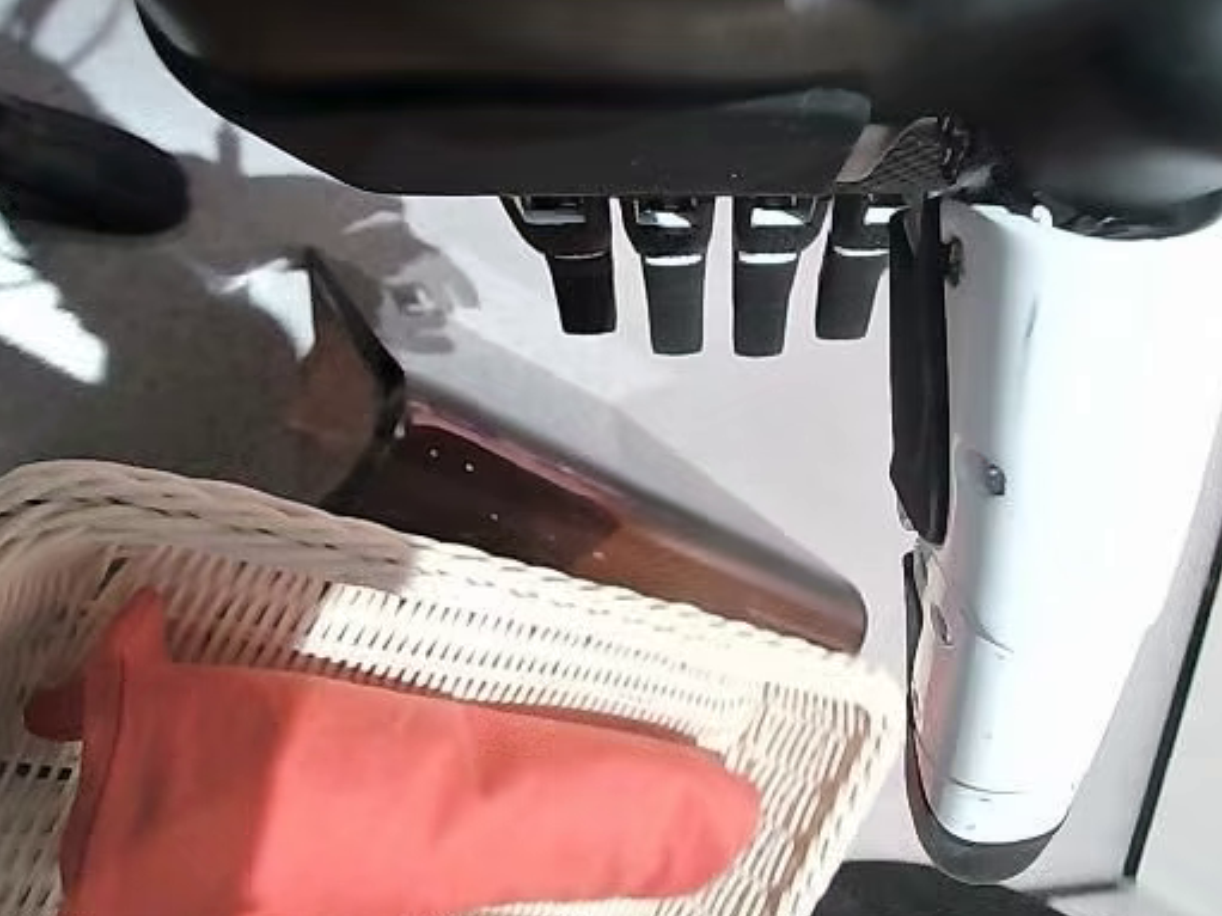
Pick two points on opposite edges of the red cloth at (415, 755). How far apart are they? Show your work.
True size ≈ 20.7 cm
Edges: (83, 774), (677, 741)
Size in the image = √((677 − 83)² + (774 − 741)²) = 595 px
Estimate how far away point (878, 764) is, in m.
0.344
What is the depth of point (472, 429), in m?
0.284
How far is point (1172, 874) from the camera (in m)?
1.352
